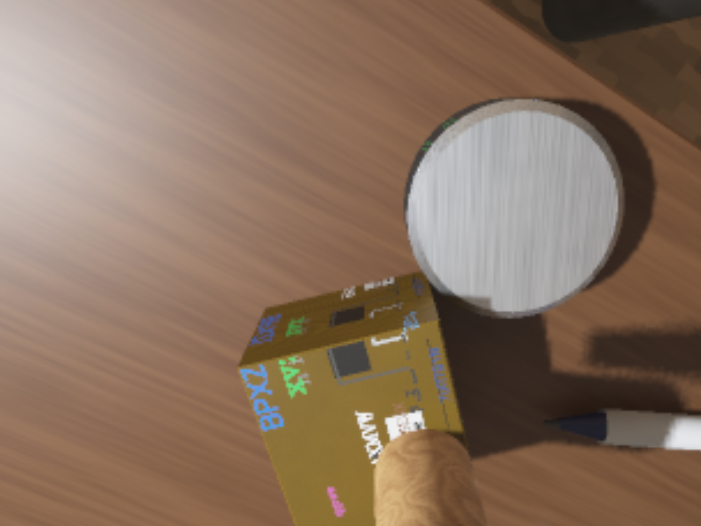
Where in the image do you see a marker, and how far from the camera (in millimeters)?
(683, 432), 278 millimeters

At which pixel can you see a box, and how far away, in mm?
(347,395), 224 mm

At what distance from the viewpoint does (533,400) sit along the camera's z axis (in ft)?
0.963

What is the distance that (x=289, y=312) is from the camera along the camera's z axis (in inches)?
10.60

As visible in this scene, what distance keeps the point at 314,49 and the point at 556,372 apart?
0.180 meters

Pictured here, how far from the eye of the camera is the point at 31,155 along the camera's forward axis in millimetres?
272

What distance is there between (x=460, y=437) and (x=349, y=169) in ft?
0.394

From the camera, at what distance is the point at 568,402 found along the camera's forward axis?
0.962 ft

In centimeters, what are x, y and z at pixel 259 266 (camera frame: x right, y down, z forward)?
(-4.0, 0.2, 28.1)

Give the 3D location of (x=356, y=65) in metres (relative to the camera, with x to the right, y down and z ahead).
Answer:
(0.003, -0.078, 0.257)

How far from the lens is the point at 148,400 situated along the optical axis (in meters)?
0.300

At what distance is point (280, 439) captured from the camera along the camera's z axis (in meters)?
0.230

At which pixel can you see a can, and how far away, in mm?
[513, 206], 234 mm

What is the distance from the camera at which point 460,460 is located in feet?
0.697

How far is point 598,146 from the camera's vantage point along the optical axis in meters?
0.227
